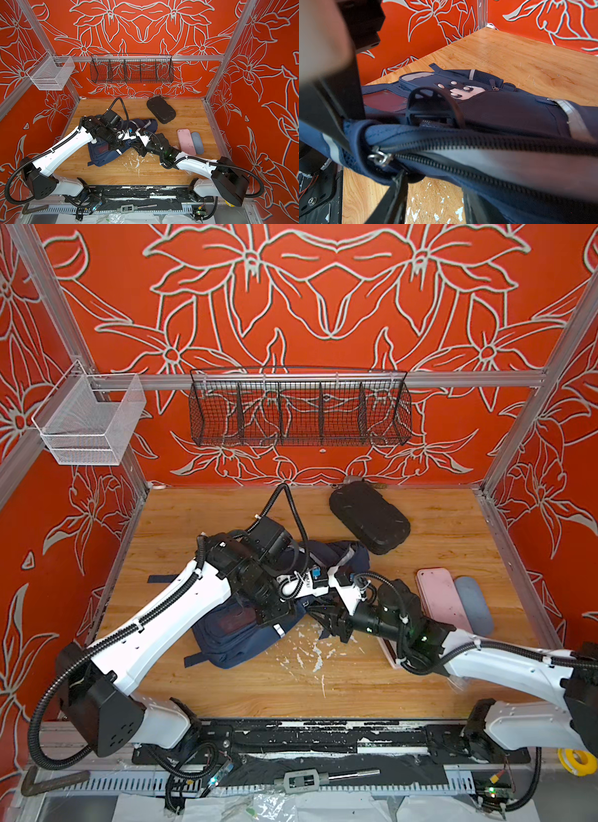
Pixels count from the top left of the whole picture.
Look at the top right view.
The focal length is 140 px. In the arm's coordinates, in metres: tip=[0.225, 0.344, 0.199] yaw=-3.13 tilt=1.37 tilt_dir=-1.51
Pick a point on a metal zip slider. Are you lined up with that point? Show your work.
Metal zip slider: pixel (380, 157)
Going straight down, the gripper lands at: (434, 173)
Error right in the picture: about -0.023 m
Error up in the picture: about -0.003 m
Picture right, in the arm's axes = (cos(yaw), sin(yaw)) = (cos(-3.13), sin(-3.13)) = (-1.000, -0.012)
Picture up, in the arm's axes = (-sin(yaw), cos(yaw)) = (0.012, -1.000)
Move = error right * picture right + error up * picture up = -0.023 * (-1.000, -0.012) + (-0.003) * (0.012, -1.000) = (0.023, 0.003) m
Target = tip + move = (0.225, 0.344) + (0.023, 0.003) = (0.248, 0.347) m
Distance to move = sqrt(0.023^2 + 0.003^2) = 0.023 m
Lined up (within 0.02 m)? 0.023 >= 0.02, so no
